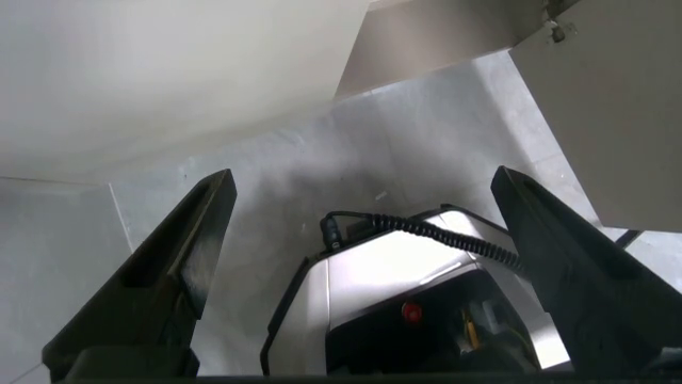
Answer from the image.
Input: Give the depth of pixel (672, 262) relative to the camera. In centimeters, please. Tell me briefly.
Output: Pixel (672, 262) has a depth from the camera of 80.5 cm.
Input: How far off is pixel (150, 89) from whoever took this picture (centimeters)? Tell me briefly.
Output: Pixel (150, 89) appears at a camera distance of 24.6 cm.
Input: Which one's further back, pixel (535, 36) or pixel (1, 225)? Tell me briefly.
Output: Between pixel (535, 36) and pixel (1, 225), the greater distance from the camera belongs to pixel (535, 36).
